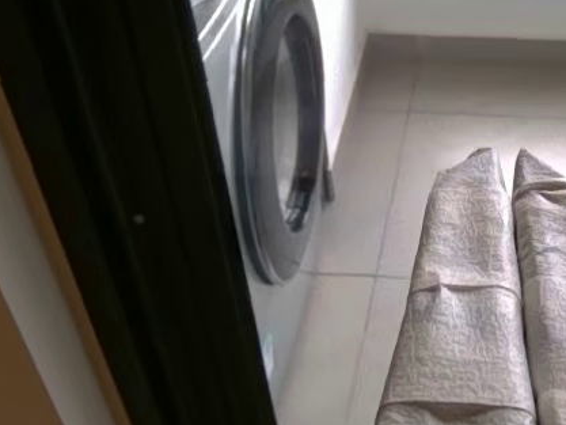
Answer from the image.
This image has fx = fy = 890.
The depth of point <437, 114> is 204 centimeters.
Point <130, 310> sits 86 centimeters from the camera.
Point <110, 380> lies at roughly 89 centimeters from the camera.
